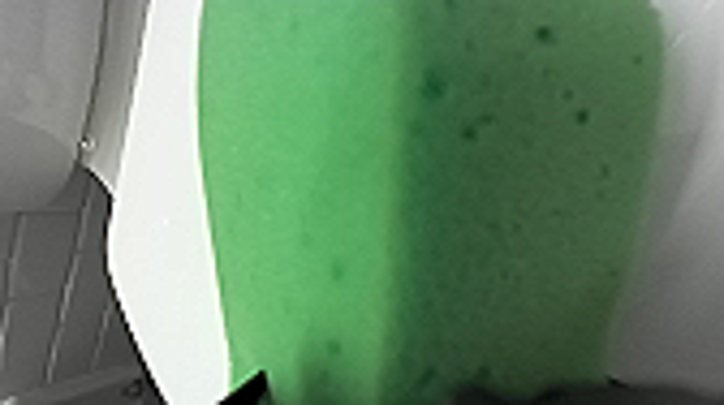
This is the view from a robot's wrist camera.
Q1. Which is at less depth: the point at (66,36) or the point at (144,213)?
A1. The point at (144,213)

Q2. What depth would a depth sensor at the camera report for the point at (96,217) in inches?
A2. 24.7 inches

Q3. Of the point at (165,333) and the point at (109,152), which has the smaller depth?
A3. The point at (165,333)

Q4. Taking depth into account, what's the distance between the point at (101,75) and the point at (165,333) in inches?
A4. 9.6 inches

Q5. Is it more than 30 inches from the camera to the point at (71,105)? Answer yes or no.
A5. No

Q6. Work out how far the point at (96,217) is from the point at (144,213). I need it in inches.
A6. 19.2 inches

Q7. In this picture, how far from the camera is the point at (101,75) in inches?
A7. 13.2 inches

